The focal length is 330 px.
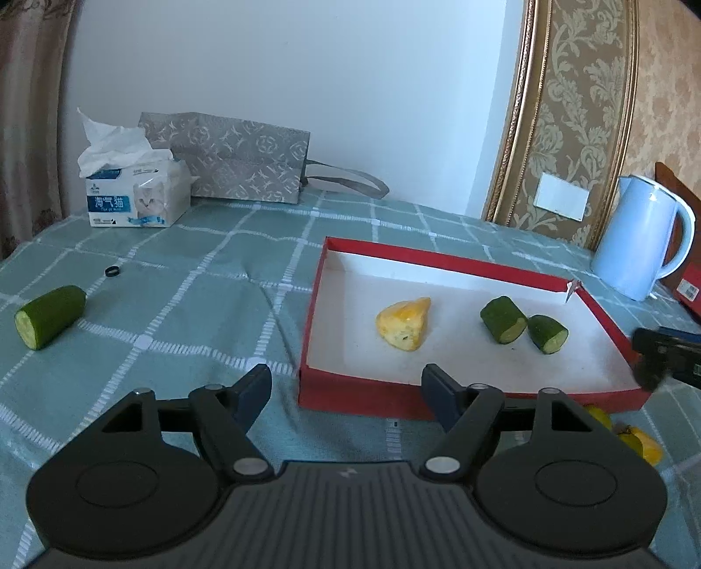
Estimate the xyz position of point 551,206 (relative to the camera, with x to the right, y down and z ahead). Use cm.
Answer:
(51.5, -21.4, 69.3)

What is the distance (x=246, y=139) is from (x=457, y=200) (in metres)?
0.55

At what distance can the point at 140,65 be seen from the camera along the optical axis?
0.58 metres

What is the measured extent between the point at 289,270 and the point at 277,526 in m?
0.29

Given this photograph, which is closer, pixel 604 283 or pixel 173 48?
pixel 604 283

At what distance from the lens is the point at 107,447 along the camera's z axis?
55 millimetres

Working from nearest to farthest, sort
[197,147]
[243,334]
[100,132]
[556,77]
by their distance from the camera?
[243,334] < [100,132] < [197,147] < [556,77]

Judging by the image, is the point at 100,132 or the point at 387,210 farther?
the point at 387,210

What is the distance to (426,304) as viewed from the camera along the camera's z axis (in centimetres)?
24.7

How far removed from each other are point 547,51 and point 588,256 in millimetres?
497

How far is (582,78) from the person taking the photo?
52.1 centimetres

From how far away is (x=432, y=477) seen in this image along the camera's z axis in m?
0.06

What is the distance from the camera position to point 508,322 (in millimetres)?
247

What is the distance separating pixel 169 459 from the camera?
0.06m

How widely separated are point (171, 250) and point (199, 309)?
12.0cm

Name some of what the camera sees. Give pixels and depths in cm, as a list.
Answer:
- table (184, 307): 24.1 cm
- white floor (454, 341): 25.8 cm

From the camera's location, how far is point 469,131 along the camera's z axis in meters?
0.69

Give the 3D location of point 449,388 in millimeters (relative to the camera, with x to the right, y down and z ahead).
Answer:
(37, 35, 111)
